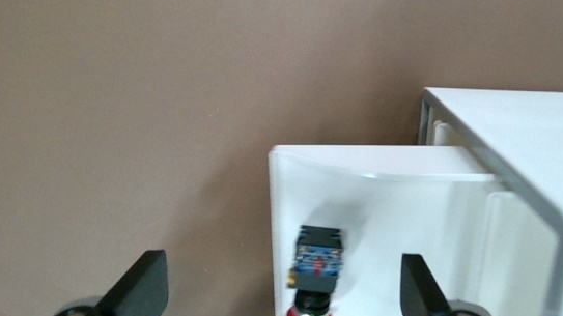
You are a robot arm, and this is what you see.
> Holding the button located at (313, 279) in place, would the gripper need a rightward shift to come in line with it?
yes
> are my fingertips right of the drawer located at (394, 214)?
no
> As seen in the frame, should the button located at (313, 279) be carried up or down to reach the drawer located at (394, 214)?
up
